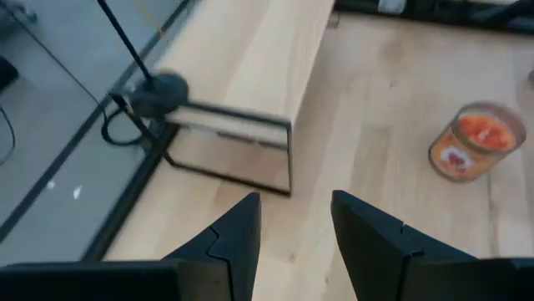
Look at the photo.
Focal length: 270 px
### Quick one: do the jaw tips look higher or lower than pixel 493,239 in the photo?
In the photo, the jaw tips appear higher than pixel 493,239.

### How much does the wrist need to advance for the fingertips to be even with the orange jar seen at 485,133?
Looks like 23 cm.

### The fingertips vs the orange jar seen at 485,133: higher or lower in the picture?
The fingertips are lower in the picture.

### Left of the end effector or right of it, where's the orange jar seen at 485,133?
Right!

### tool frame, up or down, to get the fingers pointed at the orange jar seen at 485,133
The gripper should go down.

